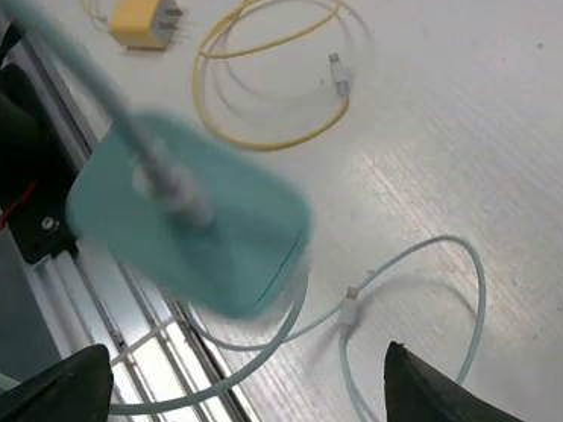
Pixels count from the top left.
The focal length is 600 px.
### To slide the teal plug until it touches the yellow plug block at (143,18), which way, right or left, must the teal plug be pushed as seen in the image?
left

### Someone ordered these by distance from the lens, farthest first: the teal plug, then the yellow plug block at (143,18). Is that correct or wrong?
wrong

### In a mirrored, selfie-style preview of this shot, which way from the teal plug is the yellow plug block at (143,18): right or left?
right

### Which side of the photo, top or bottom, should a crop start from so that the yellow plug block at (143,18) disappears before the teal plug?
top

